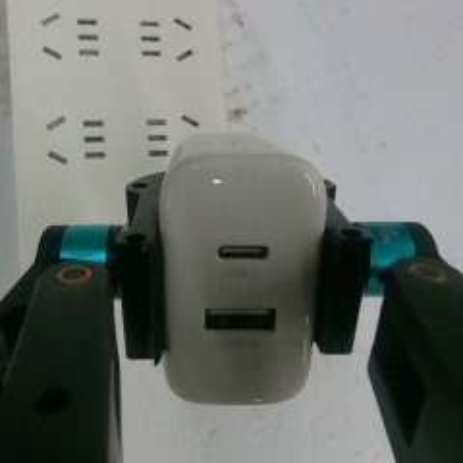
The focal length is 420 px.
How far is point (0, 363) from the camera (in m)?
0.07
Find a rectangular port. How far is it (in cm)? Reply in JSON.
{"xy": [222, 319], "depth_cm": 9.2}
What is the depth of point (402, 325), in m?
0.07
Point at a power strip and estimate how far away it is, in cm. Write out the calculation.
Position in the image: (116, 76)
Edges: (13, 133), (223, 122)
Span in the image = sqrt((223 - 13)^2 + (133 - 122)^2) = 210 px
Real span ≈ 8.4 cm
Distance from the camera = focal length * real span / span in the image = 420 * 8.4 / 210 = 16.8 cm
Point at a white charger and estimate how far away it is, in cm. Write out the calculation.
Position in the image: (242, 199)
Edges: (164, 268), (319, 268)
Span in the image = 319 - 164 = 155 px
Real span ≈ 3.3 cm
Distance from the camera = focal length * real span / span in the image = 420 * 3.3 / 155 = 8.9 cm
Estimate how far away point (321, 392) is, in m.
0.21
